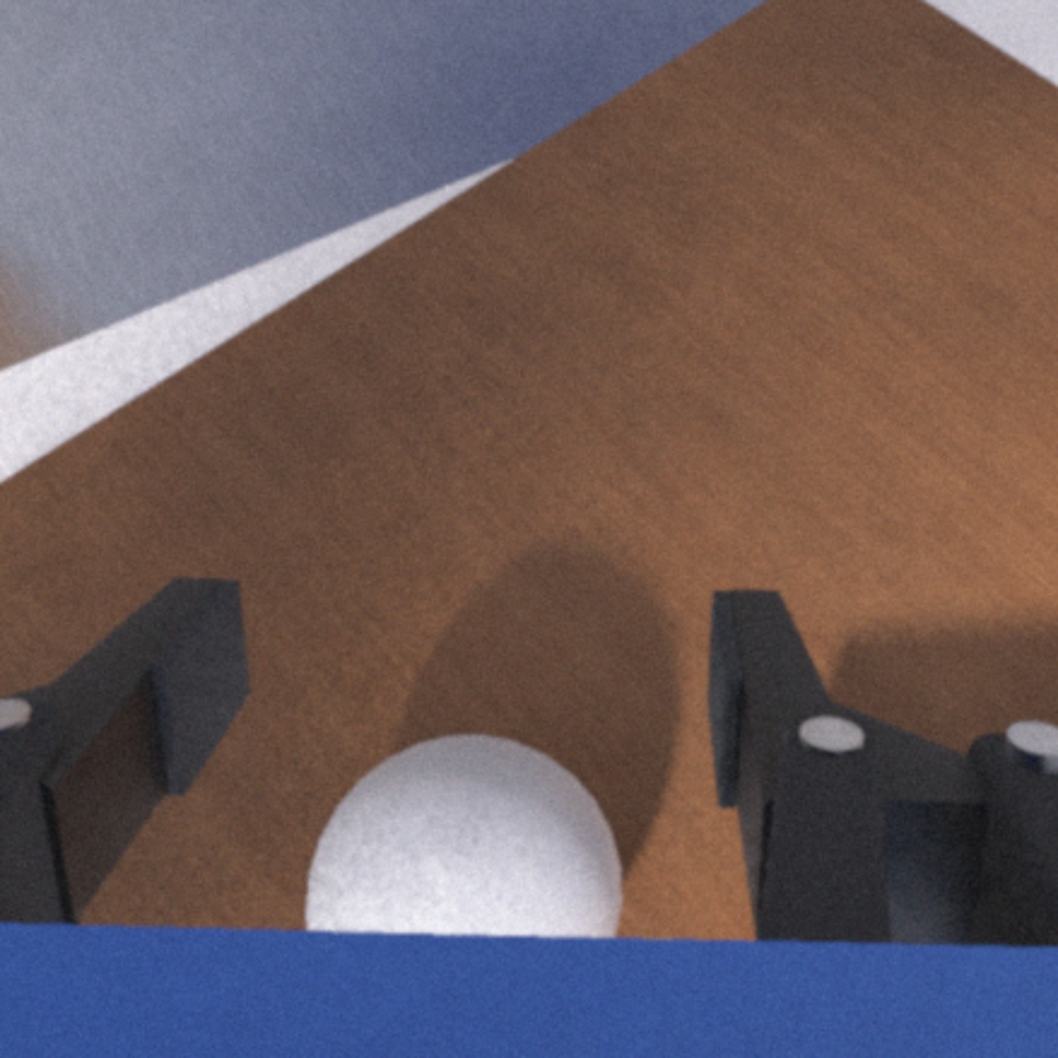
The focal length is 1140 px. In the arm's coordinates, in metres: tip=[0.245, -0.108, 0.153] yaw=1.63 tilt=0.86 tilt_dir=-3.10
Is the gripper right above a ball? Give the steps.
Ball: at (466, 847)
Where the gripper would land if it went straight down: (530, 874)
Error right in the image ≈ -0.012 m
Error up in the image ≈ 0.004 m
Image right, in the arm's axes = (cos(yaw), sin(yaw)) = (cos(1.63), sin(1.63)) = (-0.059, 0.998)
Image up, in the arm's axes = (-sin(yaw), cos(yaw)) = (-0.998, -0.059)
Move = error right * image right + error up * image up = -0.012 * (-0.059, 0.998) + 0.004 * (-0.998, -0.059) = (-0.003, -0.012) m
Goal = tip + move = (0.245, -0.108) + (-0.003, -0.012) = (0.242, -0.120) m
Distance to move = sqrt((-0.003)^2 + (-0.012)^2) = 0.012 m
Lined up (within 0.02 m)? 0.012 < 0.02, so yes
